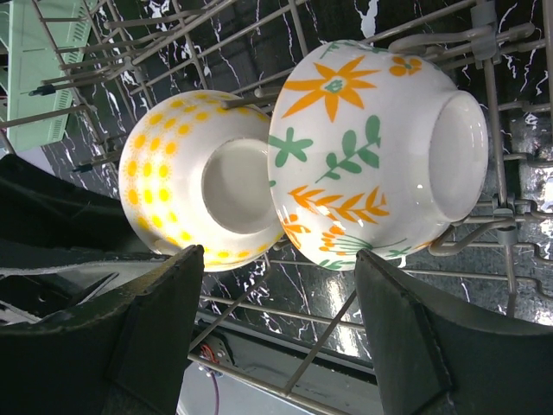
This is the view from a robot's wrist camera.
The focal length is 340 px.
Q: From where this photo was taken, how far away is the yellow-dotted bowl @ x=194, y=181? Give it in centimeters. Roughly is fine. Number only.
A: 17
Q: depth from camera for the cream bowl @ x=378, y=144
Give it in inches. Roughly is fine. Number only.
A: 5
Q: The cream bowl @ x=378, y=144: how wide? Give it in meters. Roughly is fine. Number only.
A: 0.10
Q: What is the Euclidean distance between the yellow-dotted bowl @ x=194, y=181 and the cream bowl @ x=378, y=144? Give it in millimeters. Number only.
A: 93
